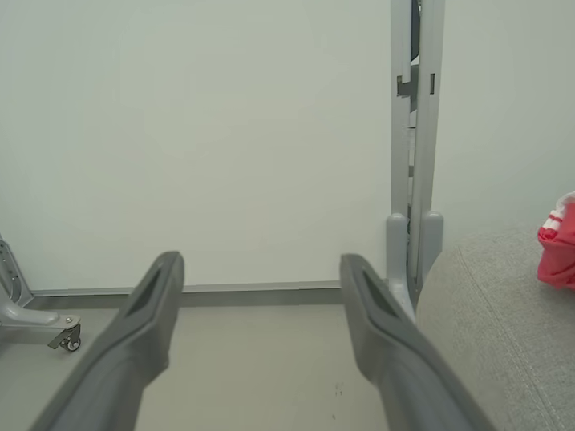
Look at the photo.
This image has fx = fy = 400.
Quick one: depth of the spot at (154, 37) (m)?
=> 0.713m.
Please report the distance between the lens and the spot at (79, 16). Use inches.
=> 27.7in.
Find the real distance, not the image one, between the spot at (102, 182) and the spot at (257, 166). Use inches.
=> 13.9in.
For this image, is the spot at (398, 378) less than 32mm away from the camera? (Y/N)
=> N.
